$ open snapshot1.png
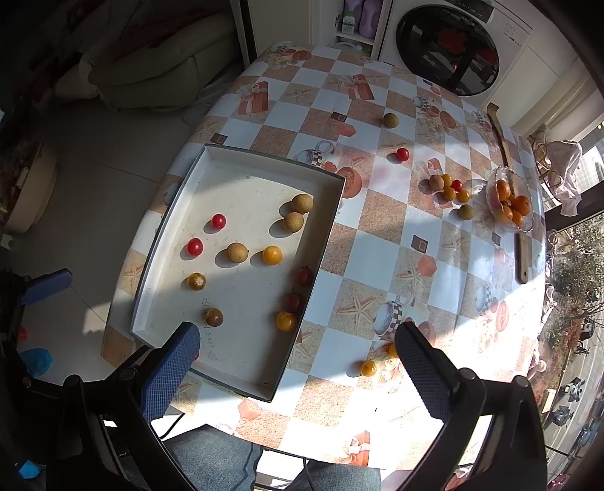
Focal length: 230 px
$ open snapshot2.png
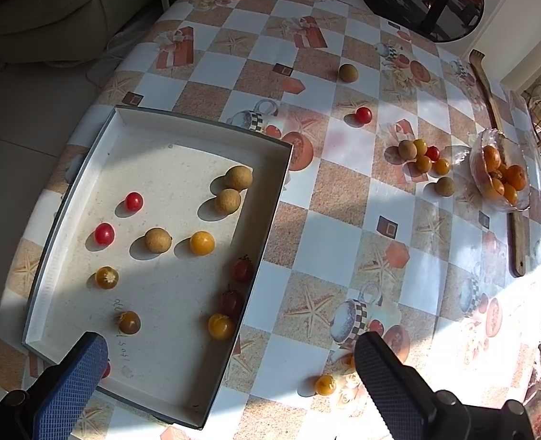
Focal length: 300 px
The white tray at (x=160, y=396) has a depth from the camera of 0.237 metres.
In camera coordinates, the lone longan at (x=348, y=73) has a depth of 0.360 metres.
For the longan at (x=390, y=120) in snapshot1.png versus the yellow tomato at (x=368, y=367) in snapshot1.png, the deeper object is the longan.
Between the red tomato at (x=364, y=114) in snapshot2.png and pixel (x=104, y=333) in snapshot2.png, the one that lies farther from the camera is the red tomato at (x=364, y=114) in snapshot2.png.
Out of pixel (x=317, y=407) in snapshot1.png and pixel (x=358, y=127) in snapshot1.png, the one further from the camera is pixel (x=358, y=127) in snapshot1.png.
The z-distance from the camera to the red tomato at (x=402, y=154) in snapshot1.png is 0.307 metres.
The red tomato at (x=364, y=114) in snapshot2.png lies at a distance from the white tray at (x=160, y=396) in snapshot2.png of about 0.394 metres.
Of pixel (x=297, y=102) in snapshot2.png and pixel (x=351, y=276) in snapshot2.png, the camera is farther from pixel (x=297, y=102) in snapshot2.png.
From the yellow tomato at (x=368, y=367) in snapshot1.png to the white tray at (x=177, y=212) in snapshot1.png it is 0.323 metres.
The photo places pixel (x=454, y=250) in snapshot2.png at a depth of 0.320 metres.
